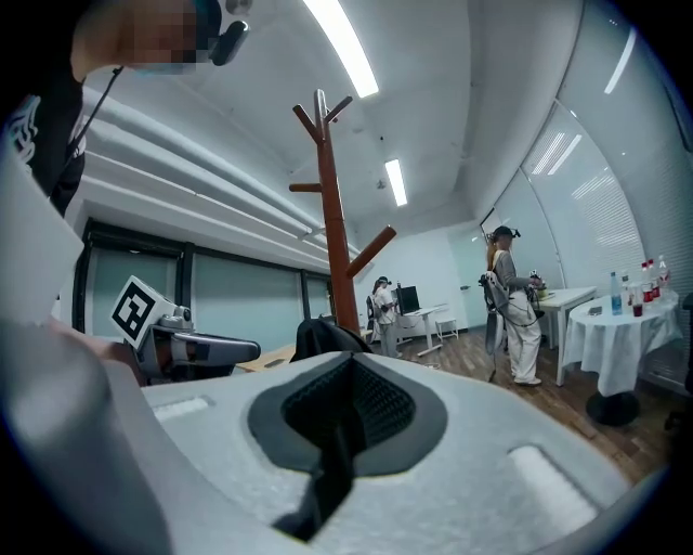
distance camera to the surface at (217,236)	52.2 in
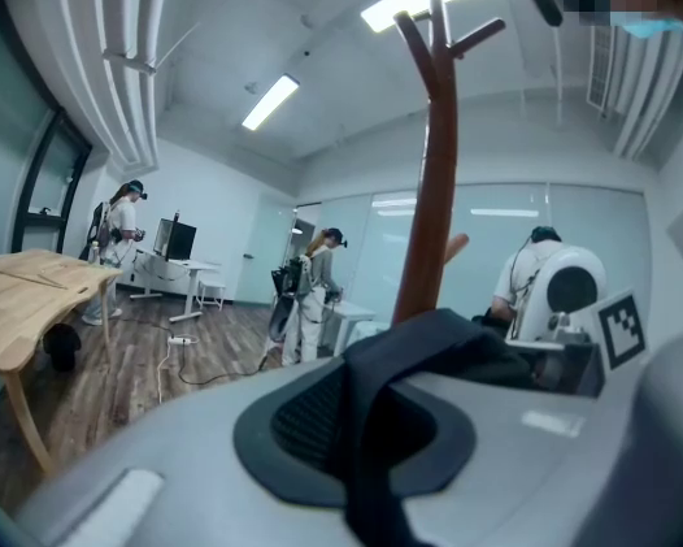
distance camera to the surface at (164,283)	108.4 in
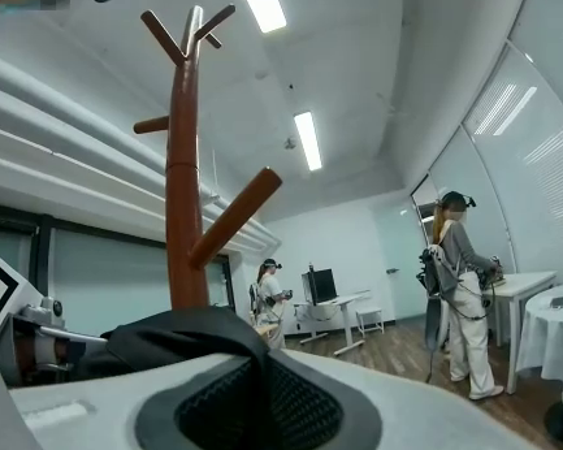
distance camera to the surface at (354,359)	91.7 in
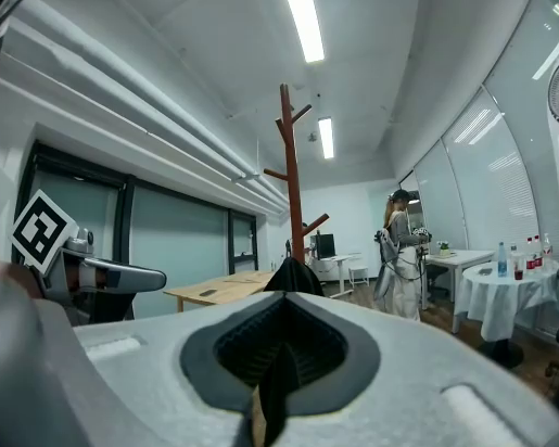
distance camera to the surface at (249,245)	147.8 in
